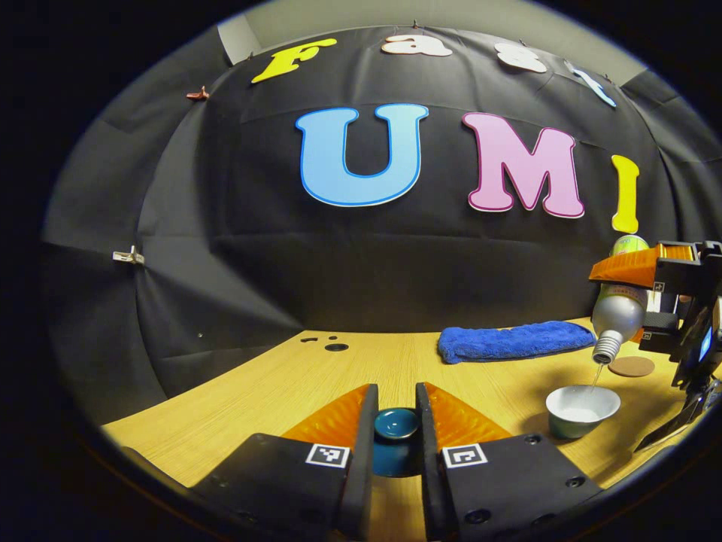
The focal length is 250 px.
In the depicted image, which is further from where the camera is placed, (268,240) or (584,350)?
(268,240)

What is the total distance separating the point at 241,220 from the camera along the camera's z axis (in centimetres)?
57.2

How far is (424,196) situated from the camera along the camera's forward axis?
0.515m

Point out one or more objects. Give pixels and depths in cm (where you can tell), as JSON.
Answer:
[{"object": "folded blue towel", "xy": [514, 341], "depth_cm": 39.0}, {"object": "clear water bottle", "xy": [617, 312]}, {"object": "dark teal teacup lid", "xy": [396, 425], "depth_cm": 9.3}, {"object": "table", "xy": [255, 399], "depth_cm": 26.0}, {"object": "lidless teacup", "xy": [583, 409]}, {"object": "round brown coaster", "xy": [631, 365]}]

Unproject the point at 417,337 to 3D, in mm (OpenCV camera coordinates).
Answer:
(135, 186, 559)

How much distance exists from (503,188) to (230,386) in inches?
28.21

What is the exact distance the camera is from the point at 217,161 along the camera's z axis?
54.6 cm

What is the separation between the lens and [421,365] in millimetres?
393

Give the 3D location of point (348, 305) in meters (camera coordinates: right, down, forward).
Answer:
(-0.032, 0.096, 0.593)

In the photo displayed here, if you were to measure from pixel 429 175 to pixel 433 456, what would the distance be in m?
0.571

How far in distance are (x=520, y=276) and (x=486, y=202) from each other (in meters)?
0.230

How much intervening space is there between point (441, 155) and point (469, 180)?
9.6 centimetres

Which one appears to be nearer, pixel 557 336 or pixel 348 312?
pixel 557 336

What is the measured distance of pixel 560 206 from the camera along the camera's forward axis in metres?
0.452

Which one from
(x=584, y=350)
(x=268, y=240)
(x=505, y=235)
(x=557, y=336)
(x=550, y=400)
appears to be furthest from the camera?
(x=268, y=240)

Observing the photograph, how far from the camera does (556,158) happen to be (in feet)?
1.409

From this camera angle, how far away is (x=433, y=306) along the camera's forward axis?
0.561 metres

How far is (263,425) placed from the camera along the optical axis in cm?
20.0
